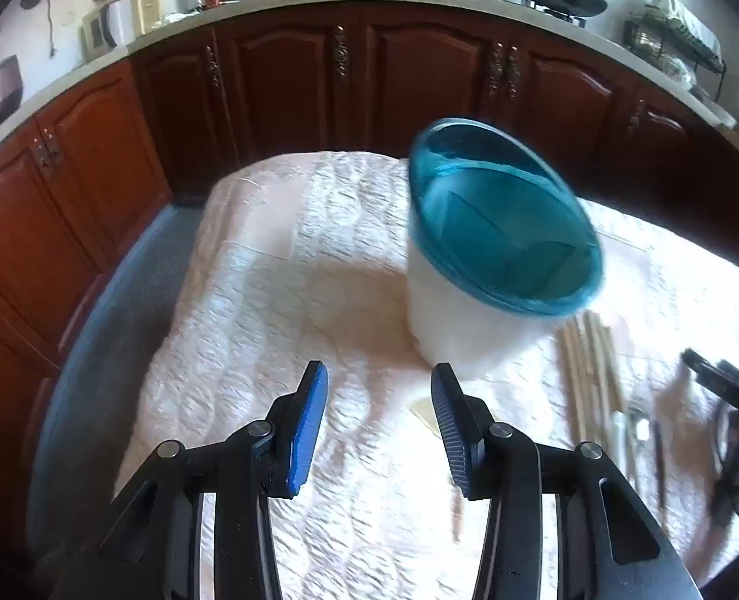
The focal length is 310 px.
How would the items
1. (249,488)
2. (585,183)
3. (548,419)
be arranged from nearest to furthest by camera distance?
1. (249,488)
2. (548,419)
3. (585,183)

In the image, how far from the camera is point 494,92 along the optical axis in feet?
2.072

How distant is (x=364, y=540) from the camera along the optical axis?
14.8cm

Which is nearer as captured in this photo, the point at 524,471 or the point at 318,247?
the point at 524,471

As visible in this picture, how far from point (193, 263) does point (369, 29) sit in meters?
0.705

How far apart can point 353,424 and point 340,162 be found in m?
0.239

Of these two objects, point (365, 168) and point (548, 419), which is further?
point (365, 168)

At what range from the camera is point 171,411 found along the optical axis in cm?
19.2

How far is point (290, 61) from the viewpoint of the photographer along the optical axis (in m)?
0.646

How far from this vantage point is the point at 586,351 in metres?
0.225

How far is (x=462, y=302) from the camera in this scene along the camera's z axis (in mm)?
137

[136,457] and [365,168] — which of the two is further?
[365,168]

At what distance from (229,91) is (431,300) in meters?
0.964

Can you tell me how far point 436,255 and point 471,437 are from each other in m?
0.080

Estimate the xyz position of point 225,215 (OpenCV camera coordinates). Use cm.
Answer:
(-14.6, -8.4, 28.4)

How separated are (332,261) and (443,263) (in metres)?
0.141

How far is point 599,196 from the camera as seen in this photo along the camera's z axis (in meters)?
0.774

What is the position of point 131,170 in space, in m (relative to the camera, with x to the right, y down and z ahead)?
(-0.867, -0.466, 0.815)

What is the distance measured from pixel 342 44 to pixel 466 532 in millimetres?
923

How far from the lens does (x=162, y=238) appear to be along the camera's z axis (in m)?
1.048

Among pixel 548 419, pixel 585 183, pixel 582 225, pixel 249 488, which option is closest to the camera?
pixel 249 488

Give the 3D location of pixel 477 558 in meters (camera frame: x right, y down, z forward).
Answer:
(0.067, 0.164, 0.138)

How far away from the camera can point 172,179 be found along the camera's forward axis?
1.024 m
